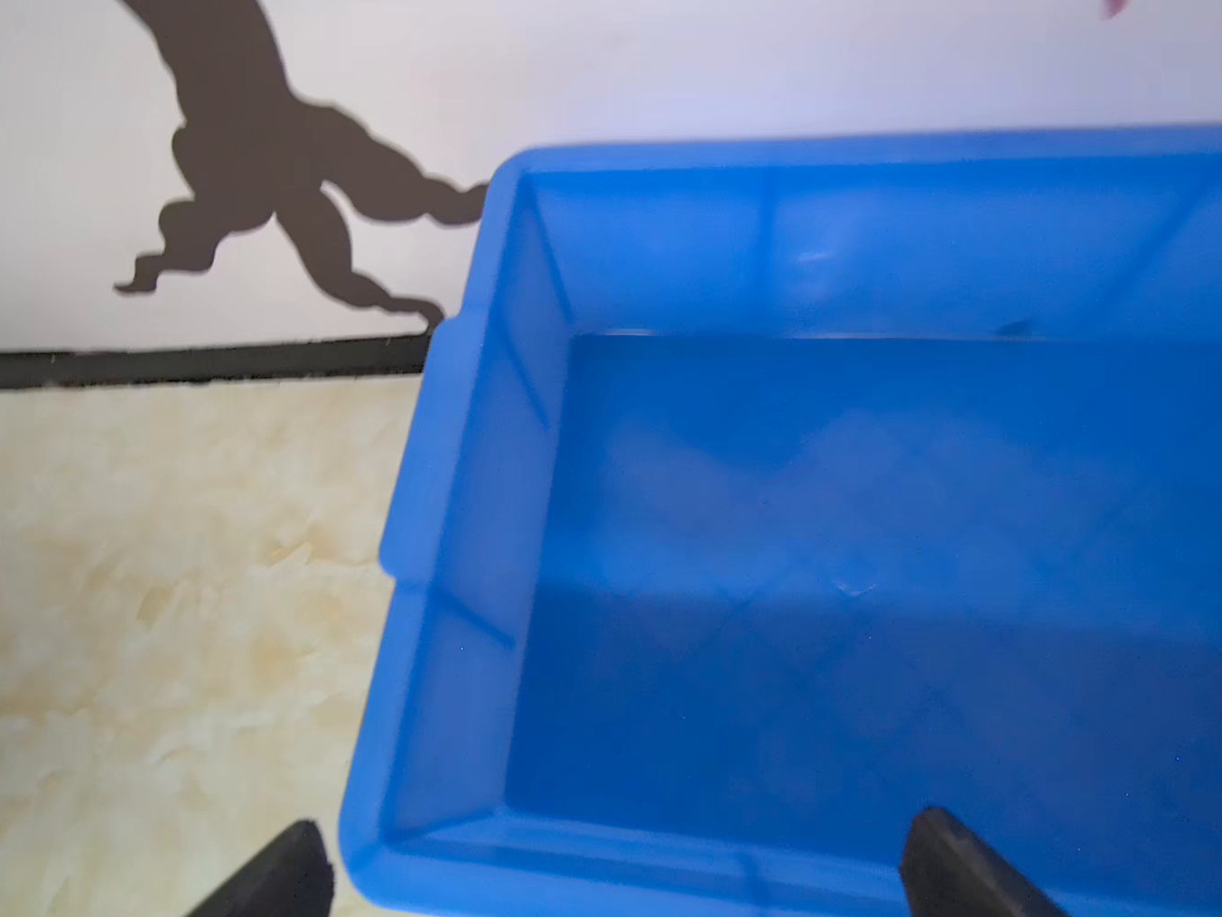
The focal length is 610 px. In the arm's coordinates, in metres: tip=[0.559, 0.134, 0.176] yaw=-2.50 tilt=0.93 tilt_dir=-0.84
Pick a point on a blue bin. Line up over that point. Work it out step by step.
Blue bin: pixel (450, 641)
Spot straight below the gripper: (665, 833)
Offset right in the picture ≈ -0.061 m
Offset up in the picture ≈ 0.052 m
Picture right, in the arm's axes = (cos(yaw), sin(yaw)) = (cos(-2.50), sin(-2.50)) = (-0.801, -0.598)
Picture up, in the arm's axes = (-sin(yaw), cos(yaw)) = (0.598, -0.801)
Move = offset right × picture right + offset up × picture up = -0.061 × (-0.801, -0.598) + 0.052 × (0.598, -0.801) = (0.080, -0.005) m
Goal = tip + move = (0.559, 0.134) + (0.080, -0.005) = (0.639, 0.129) m
Length of the move = √(0.080² + (-0.005)²) = 0.080 m
Lined up already (within 0.02 m)? 0.080 ≥ 0.02, so no
